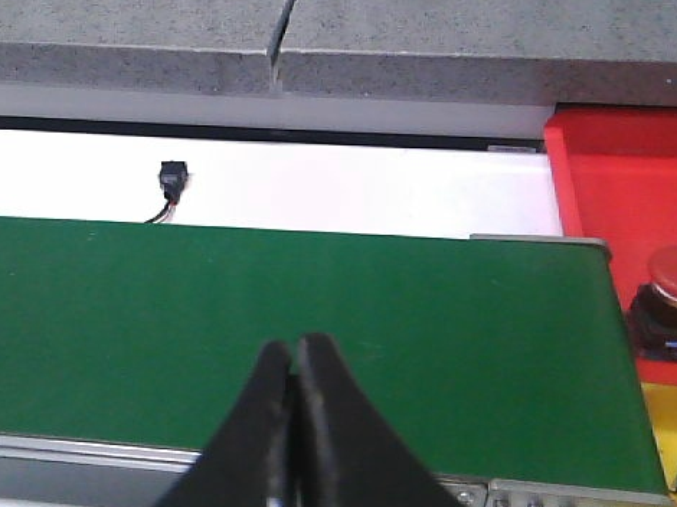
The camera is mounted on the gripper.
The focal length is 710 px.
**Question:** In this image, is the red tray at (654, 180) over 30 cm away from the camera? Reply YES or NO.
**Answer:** YES

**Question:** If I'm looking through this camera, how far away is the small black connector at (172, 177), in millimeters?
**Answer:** Somewhere near 560 mm.

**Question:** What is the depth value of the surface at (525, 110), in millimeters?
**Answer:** It's roughly 569 mm from the lens.

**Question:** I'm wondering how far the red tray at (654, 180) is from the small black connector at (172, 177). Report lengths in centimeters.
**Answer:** It's about 37.6 cm.

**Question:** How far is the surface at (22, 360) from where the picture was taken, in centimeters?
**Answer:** Its depth is about 37.3 cm.

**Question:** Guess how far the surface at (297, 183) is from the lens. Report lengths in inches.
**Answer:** Maybe 22.6 in.

